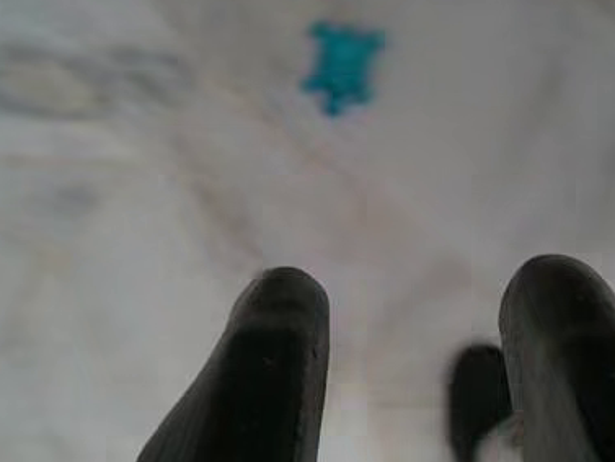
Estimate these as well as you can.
Operator: Estimate depth: the spot at pixel (402,430). (in cm) A rough figure will do.
Robot: It's 61 centimetres away.
Operator: Need depth of the small blue scrap @ (343,64) from the camera. (in cm) A rough figure will do.
Robot: Close to 63 centimetres.
Operator: Is the spot at pixel (393,291) at less than 100 centimetres from the camera? (Y/N)
Robot: Y.
Operator: How far is the spot at pixel (392,275) from where the picture was taken in cm? A rough figure will do.
Robot: Approximately 63 centimetres.
Operator: What is the distance between the camera and the spot at pixel (307,82) in cm? A rough figure will do.
Robot: I'd say 64 centimetres.
Operator: If you stretched a string from the small blue scrap @ (343,64) straight to the spot at pixel (307,82), how long would it be in cm? A rough figure will do.
Robot: Straight line: 4 centimetres.
